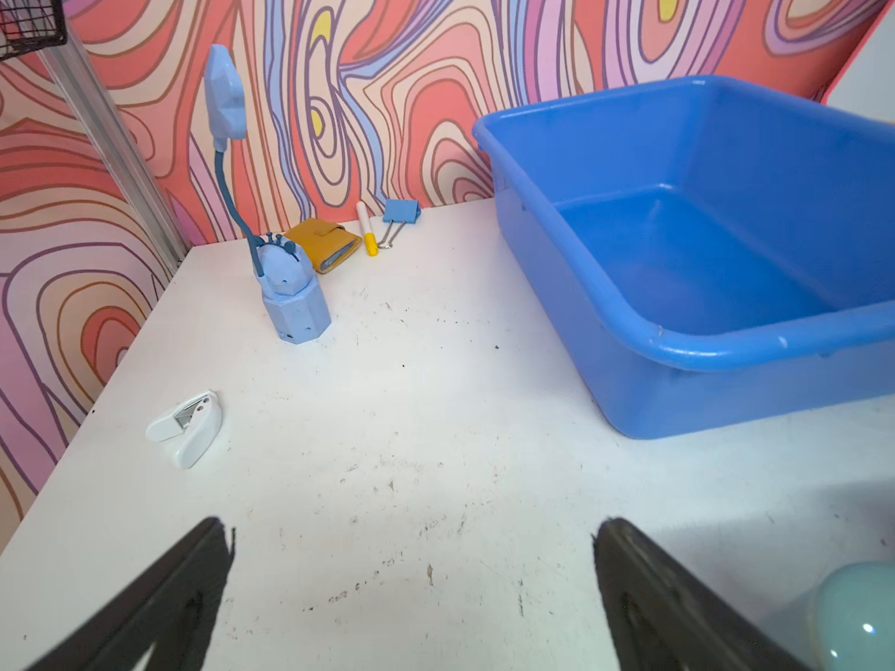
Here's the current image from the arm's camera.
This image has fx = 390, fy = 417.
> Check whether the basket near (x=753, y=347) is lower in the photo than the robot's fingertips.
no
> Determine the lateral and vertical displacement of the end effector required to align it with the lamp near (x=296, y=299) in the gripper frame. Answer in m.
left: 0.113 meters and down: 0.068 meters
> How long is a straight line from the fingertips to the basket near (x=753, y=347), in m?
0.189 meters
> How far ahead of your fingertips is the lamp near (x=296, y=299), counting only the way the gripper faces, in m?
0.289 meters
